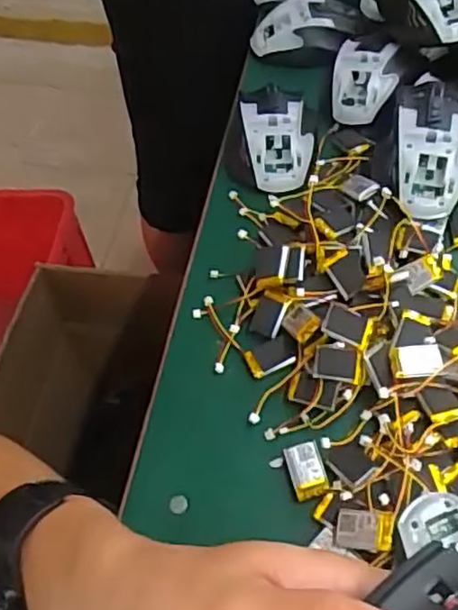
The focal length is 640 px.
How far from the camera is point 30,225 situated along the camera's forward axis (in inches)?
44.60

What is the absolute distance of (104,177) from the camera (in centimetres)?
165.2

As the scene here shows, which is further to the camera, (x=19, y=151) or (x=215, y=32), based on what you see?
(x=19, y=151)

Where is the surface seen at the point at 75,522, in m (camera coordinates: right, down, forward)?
(-0.066, 0.094, 0.290)

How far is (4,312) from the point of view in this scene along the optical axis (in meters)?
1.181

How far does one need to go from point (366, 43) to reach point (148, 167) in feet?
1.310

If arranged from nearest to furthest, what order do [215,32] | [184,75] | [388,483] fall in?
[388,483], [184,75], [215,32]

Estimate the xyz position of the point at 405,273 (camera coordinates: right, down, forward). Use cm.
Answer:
(12.2, -2.2, 43.3)

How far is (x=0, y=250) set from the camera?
115.1cm

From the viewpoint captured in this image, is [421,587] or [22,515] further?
[22,515]

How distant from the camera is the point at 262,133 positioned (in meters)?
0.520

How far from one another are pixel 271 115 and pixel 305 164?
0.049 m

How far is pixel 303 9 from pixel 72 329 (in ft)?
1.984

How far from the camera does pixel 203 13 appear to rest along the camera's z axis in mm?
980

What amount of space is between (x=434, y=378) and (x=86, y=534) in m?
0.223

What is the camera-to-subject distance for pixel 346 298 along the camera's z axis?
43.6 cm

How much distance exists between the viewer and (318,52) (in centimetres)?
59.5

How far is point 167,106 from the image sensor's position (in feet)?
2.475

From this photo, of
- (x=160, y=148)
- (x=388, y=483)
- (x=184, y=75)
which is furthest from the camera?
(x=160, y=148)

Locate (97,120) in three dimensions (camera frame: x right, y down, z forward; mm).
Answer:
(-340, -486, 1679)

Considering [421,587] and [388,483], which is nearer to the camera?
[421,587]

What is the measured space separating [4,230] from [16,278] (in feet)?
0.291

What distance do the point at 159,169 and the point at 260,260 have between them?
1.426ft
